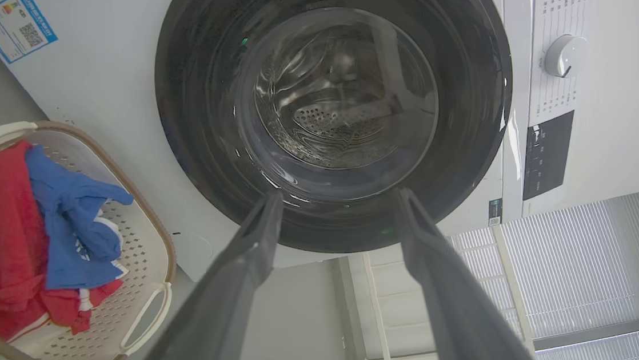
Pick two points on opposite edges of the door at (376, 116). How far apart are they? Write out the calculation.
Real size ≈ 49.3 cm
Opposite edges: (160, 116), (508, 116)
Size in the image = 508 − 160 = 348 px
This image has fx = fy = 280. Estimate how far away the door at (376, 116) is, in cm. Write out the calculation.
Depth = focal length × real size ÷ size in the image = 280 × 49.3 ÷ 348 = 39.7 cm
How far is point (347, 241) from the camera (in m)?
0.52
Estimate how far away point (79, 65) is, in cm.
38.4
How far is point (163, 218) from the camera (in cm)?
54.2
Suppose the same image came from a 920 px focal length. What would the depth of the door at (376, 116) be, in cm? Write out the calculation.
Depth = focal length × real size ÷ size in the image = 920 × 49.3 ÷ 348 = 130.3 cm
